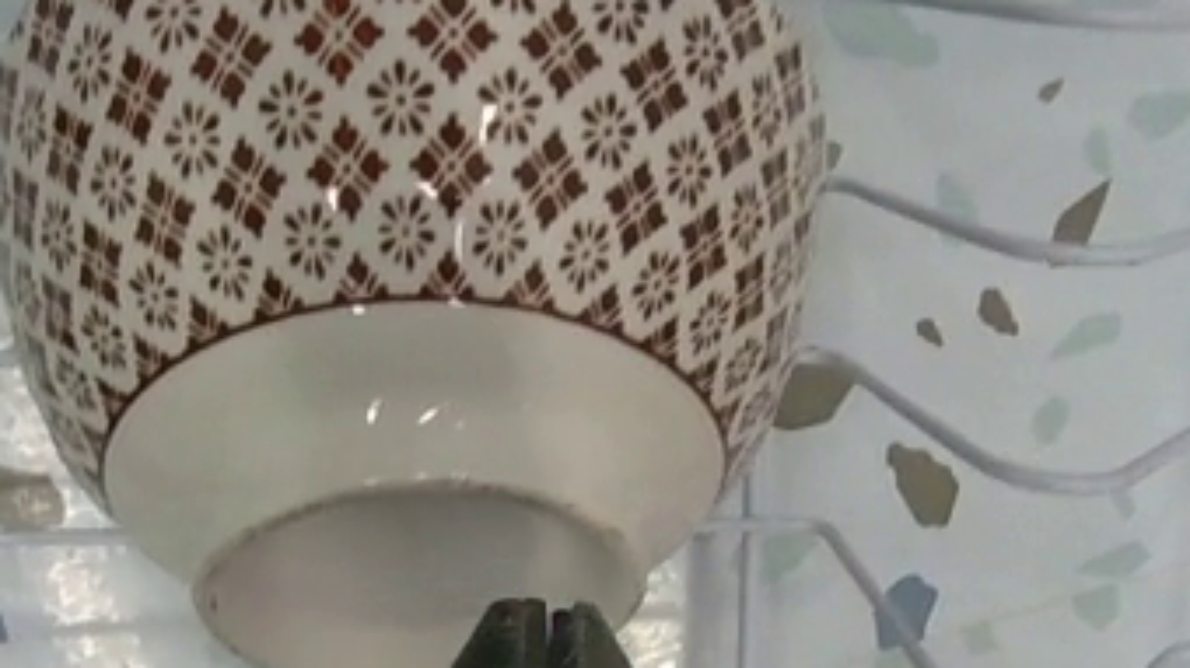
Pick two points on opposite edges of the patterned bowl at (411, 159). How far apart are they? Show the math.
Real size ≈ 10.0 cm
Edges: (27, 362), (820, 142)
Size in the image = sqrt((820 - 27)^2 + (362 - 142)^2) = 823 px
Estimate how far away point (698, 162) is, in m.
0.15
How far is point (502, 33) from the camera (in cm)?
14.3
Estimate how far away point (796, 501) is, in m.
0.27
